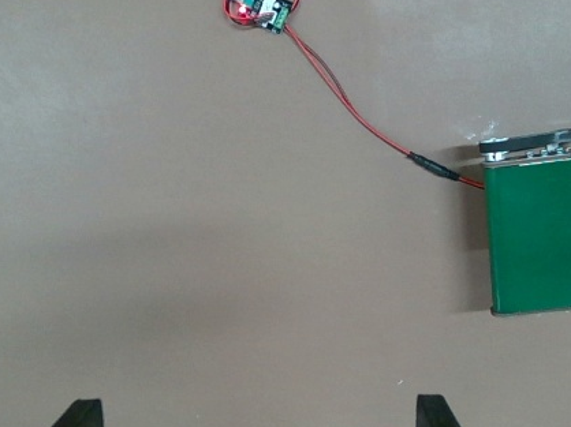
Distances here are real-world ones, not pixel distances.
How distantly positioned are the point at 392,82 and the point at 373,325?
10.81 inches

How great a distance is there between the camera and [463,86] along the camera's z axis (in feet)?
1.83

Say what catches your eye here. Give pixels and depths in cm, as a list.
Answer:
- small circuit board (261, 8): 54.3 cm

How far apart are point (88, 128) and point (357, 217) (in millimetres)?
315

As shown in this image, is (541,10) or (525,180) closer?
(525,180)

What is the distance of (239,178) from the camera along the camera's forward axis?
0.59 meters

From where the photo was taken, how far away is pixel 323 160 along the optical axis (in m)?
0.58

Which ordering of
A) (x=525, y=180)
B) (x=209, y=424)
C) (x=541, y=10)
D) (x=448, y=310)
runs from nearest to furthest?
(x=525, y=180) → (x=541, y=10) → (x=448, y=310) → (x=209, y=424)

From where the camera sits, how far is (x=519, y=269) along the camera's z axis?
1.705ft

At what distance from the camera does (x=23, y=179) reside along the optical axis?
0.60 meters

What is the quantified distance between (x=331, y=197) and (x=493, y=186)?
0.17 meters

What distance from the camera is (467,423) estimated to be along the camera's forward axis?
24.68 inches

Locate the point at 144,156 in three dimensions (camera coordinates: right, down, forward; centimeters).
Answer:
(-15.7, -6.4, 59.2)

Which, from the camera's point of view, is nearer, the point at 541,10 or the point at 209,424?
the point at 541,10

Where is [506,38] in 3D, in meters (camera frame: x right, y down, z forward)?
(0.231, -0.183, 0.545)

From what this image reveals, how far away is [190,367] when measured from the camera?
0.64m

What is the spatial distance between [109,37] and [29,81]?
0.340 ft

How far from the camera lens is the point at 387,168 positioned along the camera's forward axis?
0.58 m
